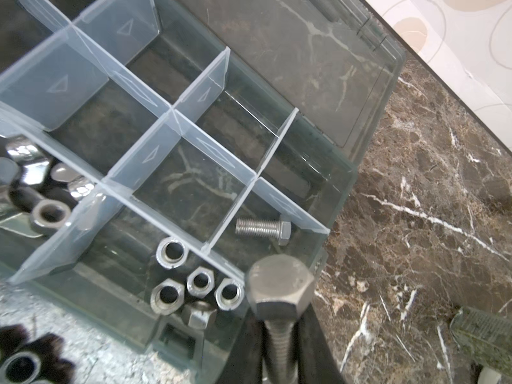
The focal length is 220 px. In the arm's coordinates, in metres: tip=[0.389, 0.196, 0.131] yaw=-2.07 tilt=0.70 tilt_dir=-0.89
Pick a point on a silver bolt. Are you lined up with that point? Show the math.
Silver bolt: at (249, 227)
Where the gripper would land, going straight down: (278, 313)
Error right in the picture: about 0.004 m
Error up in the picture: about 0.036 m
Picture right, in the arm's axes = (cos(yaw), sin(yaw)) = (cos(-2.07), sin(-2.07)) = (-0.479, -0.878)
Picture up, in the arm's axes = (-sin(yaw), cos(yaw)) = (0.878, -0.479)
Move = error right * picture right + error up * picture up = 0.004 * (-0.479, -0.878) + 0.036 * (0.878, -0.479) = (0.030, -0.021) m
Goal = tip + move = (0.389, 0.196) + (0.030, -0.021) = (0.419, 0.175) m
Length of the move = sqrt(0.030^2 + (-0.021)^2) = 0.037 m
Lined up (within 0.02 m)? 0.037 >= 0.02, so no
